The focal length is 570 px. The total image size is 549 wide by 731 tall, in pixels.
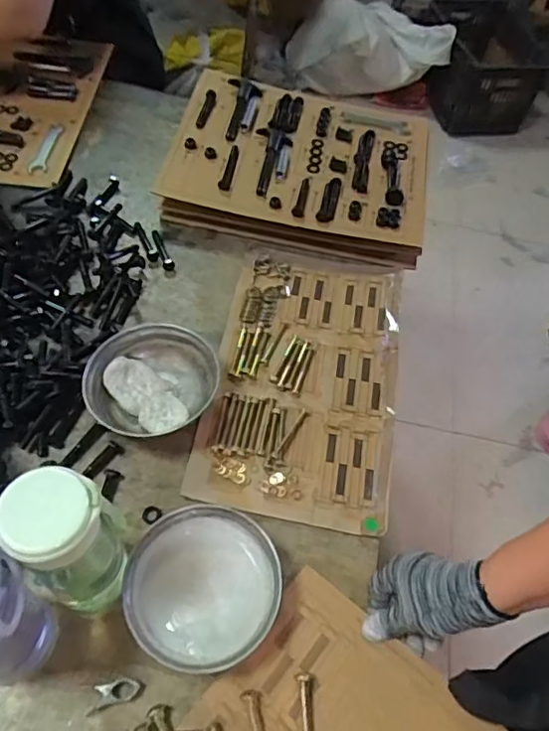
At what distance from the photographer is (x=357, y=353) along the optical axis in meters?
0.741

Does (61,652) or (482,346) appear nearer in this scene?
(61,652)

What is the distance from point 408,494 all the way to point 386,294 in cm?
81.4

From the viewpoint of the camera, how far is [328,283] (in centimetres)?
81.7

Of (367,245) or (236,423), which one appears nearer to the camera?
(236,423)

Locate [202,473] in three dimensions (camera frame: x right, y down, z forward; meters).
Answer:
(-0.080, 0.120, 0.634)

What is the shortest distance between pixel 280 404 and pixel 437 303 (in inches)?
49.91

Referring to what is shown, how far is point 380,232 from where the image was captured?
2.657 ft

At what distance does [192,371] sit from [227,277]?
176 millimetres

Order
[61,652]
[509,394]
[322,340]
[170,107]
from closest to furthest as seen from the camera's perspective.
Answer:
1. [61,652]
2. [322,340]
3. [170,107]
4. [509,394]

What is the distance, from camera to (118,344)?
67.3 centimetres

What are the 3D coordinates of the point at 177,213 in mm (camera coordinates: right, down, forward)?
(-144, -226, 846)

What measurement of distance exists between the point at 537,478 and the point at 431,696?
1.162 meters

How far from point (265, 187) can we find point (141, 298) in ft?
0.859

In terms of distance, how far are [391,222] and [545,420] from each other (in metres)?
1.019

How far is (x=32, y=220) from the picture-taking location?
0.828 m

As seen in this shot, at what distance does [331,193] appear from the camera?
844mm

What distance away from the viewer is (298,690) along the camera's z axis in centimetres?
52.1

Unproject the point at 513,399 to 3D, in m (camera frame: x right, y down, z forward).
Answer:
(0.702, 0.101, 1.672)

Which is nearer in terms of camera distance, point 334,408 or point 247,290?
point 334,408

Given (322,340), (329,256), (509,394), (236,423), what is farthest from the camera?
(509,394)

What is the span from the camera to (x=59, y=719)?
50.2 centimetres

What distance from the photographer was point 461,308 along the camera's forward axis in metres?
1.861
